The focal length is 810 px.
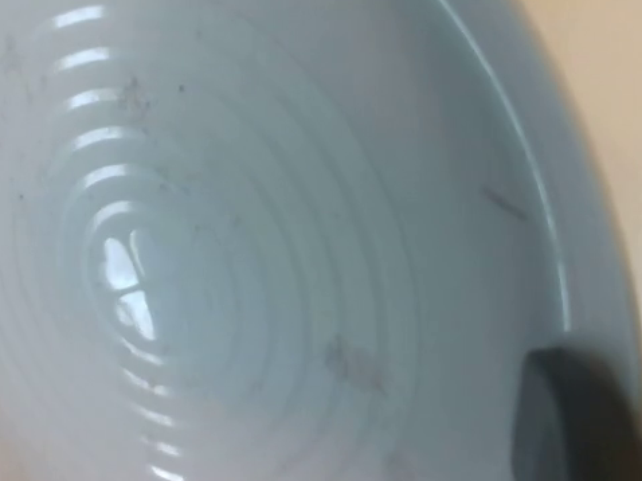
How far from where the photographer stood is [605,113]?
0.182 metres

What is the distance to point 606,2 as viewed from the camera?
180 mm

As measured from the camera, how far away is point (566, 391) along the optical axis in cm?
10.2

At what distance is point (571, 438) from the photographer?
0.300 ft

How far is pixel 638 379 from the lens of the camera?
10.5 centimetres
